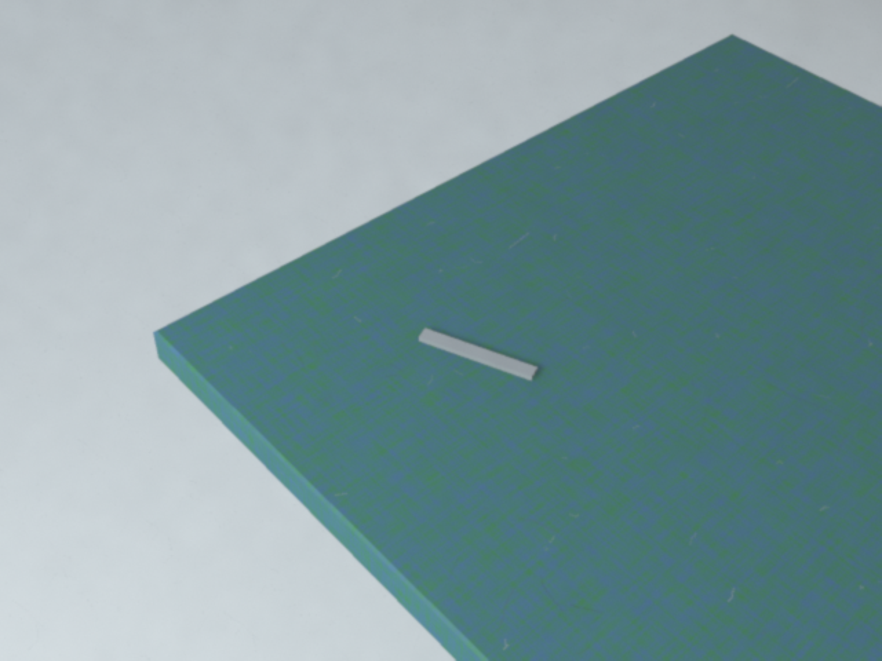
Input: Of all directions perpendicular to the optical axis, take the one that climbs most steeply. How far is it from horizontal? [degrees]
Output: about 46 degrees
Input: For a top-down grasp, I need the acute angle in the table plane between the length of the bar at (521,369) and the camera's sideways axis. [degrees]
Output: about 25 degrees
